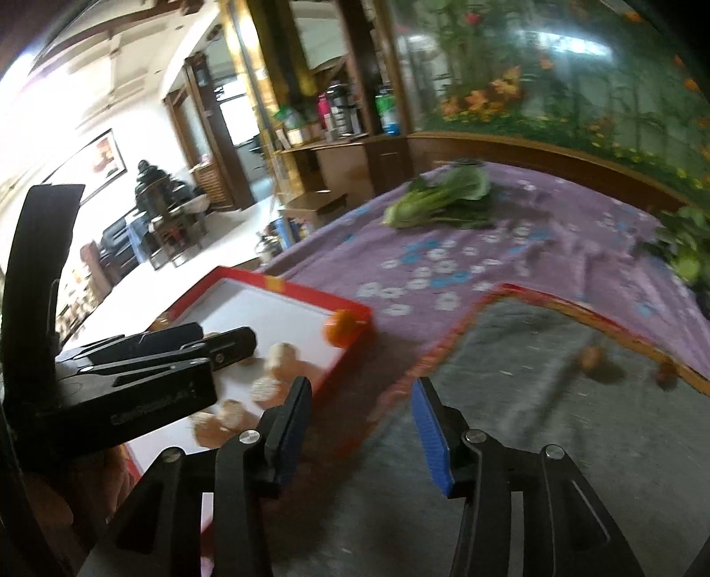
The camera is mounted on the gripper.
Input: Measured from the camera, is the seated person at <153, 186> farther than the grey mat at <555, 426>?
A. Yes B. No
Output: A
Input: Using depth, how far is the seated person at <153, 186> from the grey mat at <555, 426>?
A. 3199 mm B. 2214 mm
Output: A
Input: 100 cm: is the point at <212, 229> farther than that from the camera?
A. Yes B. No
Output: A
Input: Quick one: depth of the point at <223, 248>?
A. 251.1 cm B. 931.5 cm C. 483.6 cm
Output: A
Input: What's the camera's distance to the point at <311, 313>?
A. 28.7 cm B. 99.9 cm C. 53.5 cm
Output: A
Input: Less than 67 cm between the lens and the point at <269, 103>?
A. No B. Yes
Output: A
